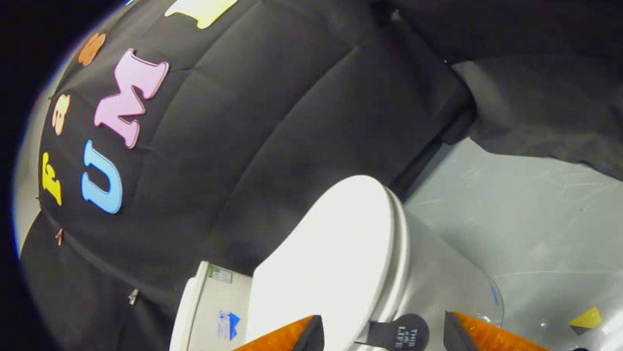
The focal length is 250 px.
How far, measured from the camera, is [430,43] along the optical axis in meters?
0.651

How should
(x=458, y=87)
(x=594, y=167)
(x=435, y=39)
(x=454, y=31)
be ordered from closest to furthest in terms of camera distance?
(x=594, y=167)
(x=454, y=31)
(x=435, y=39)
(x=458, y=87)

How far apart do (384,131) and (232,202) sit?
0.586 metres

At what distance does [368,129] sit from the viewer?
77.1 centimetres

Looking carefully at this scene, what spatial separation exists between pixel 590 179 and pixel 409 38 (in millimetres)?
692

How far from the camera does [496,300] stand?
0.349 m

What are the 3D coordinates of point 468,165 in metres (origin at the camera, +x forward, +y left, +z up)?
(0.722, -0.509, 0.054)

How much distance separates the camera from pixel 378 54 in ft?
2.178

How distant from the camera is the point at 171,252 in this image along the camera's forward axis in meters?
0.988

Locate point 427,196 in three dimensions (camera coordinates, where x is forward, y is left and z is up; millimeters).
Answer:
(827, -409, -80)

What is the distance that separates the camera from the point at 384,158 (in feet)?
2.678

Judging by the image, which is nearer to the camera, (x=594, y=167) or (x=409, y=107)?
(x=594, y=167)

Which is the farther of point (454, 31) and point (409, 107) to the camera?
point (409, 107)

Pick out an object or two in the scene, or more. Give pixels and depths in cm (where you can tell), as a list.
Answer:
- toilet [424,269]
- pale floor [578,222]: 31.1 cm
- black cloth wall [254,145]: 78.7 cm

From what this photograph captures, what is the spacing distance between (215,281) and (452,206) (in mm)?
738

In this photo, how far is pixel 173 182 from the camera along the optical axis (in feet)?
2.758

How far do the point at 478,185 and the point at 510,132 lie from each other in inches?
9.25

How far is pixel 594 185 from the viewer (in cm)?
30.0
